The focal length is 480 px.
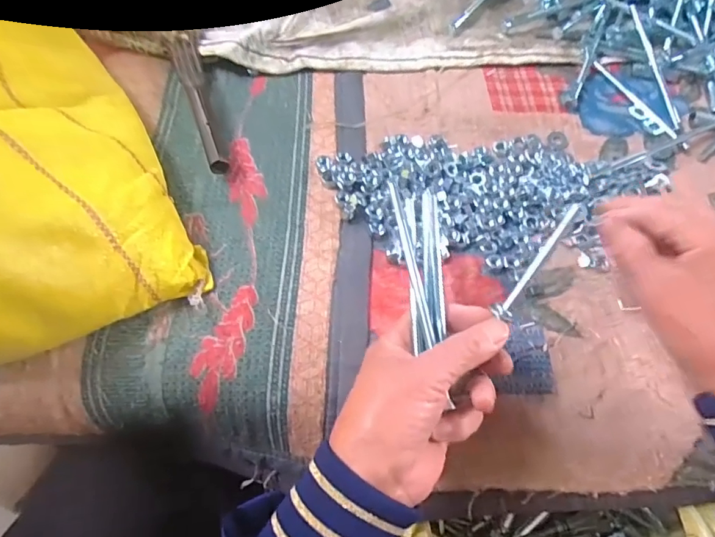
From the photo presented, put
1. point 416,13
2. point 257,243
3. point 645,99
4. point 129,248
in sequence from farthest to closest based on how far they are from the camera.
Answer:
point 416,13 → point 645,99 → point 257,243 → point 129,248

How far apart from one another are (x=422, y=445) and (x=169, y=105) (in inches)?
14.99

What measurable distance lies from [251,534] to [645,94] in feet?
1.656

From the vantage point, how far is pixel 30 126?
0.312m

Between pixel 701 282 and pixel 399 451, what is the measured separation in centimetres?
19.6

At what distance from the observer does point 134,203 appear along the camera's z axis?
334 mm

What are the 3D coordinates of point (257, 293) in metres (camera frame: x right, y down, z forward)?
(-0.073, 0.019, 0.350)

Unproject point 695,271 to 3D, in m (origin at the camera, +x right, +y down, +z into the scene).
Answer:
(0.194, 0.002, 0.275)

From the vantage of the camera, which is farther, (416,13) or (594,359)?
(416,13)

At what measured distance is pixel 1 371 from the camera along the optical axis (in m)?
0.322

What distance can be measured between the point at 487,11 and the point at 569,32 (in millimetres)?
90

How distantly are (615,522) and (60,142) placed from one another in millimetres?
598

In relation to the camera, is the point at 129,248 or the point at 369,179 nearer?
the point at 129,248

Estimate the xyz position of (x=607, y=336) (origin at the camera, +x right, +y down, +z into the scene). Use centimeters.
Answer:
(18.1, 4.9, 34.6)

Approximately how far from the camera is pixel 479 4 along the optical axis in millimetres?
523

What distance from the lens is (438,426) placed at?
10.39 inches

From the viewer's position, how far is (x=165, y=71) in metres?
0.468

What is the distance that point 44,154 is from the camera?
0.309m

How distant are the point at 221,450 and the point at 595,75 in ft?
1.614

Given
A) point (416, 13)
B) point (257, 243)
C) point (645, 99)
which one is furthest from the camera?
point (416, 13)

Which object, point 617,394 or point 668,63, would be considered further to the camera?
point 668,63

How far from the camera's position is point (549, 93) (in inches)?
18.48

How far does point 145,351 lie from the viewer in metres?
0.323
